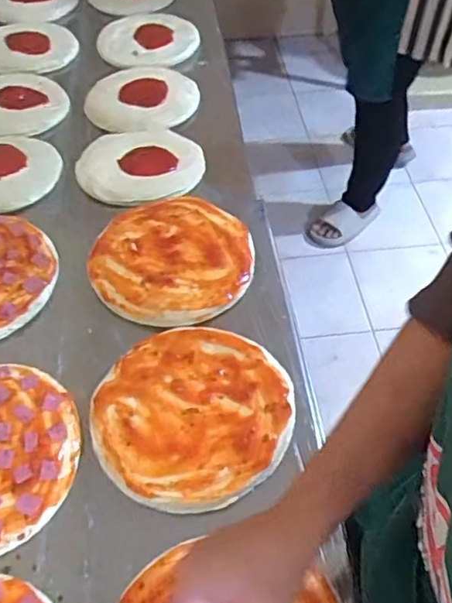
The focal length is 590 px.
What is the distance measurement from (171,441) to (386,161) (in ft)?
4.894

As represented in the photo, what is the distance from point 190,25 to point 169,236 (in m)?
0.678

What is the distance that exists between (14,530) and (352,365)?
1.147m

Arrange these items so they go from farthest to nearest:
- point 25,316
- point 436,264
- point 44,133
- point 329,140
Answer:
point 329,140, point 436,264, point 44,133, point 25,316

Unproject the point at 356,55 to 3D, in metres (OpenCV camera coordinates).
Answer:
(0.333, -0.628, 1.518)

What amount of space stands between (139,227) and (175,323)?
148 mm

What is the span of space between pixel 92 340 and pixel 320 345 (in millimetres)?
1002

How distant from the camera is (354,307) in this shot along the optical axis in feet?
5.511

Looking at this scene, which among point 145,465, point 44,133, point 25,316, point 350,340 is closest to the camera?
point 145,465

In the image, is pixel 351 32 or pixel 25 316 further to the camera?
pixel 351 32

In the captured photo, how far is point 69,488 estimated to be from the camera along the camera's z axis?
1.860ft

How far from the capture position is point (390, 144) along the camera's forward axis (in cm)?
184.3

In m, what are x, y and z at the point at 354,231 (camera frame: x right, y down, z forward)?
(0.397, -0.214, 1.825)

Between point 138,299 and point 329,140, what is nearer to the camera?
point 138,299

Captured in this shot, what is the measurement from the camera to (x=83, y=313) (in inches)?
27.63

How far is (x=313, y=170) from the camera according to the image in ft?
6.662

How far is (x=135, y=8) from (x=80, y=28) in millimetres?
132

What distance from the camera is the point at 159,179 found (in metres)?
0.926

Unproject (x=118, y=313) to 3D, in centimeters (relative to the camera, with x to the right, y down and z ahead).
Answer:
(-12.5, 1.4, 69.1)

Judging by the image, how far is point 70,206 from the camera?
2.863 ft

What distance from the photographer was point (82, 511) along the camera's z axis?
22.18 inches

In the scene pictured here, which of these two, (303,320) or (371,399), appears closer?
(371,399)

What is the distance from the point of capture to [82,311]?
2.304 ft
